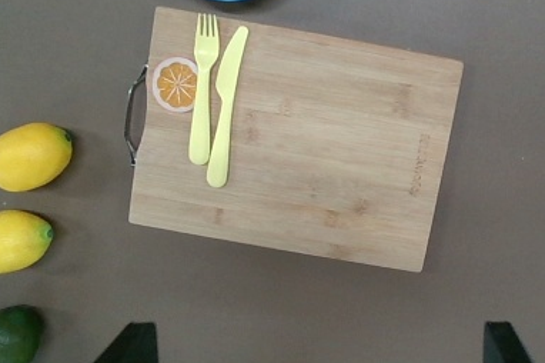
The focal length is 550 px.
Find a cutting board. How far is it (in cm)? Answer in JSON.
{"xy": [341, 129], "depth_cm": 59.4}
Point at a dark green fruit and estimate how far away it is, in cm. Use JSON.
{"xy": [4, 340], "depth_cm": 58.2}
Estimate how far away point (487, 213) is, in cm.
62.3
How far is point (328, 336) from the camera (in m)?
0.638
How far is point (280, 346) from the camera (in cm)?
63.9
